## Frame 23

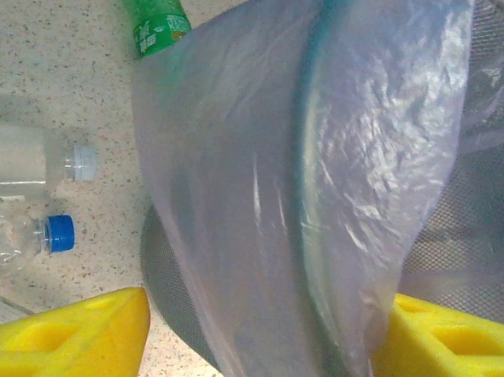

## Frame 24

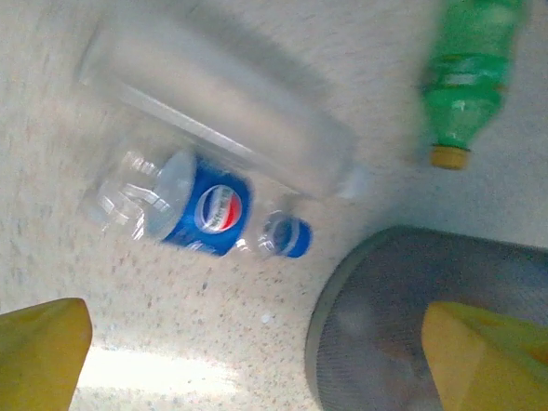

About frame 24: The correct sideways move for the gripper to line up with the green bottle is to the right.
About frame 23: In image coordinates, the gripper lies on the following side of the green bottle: right.
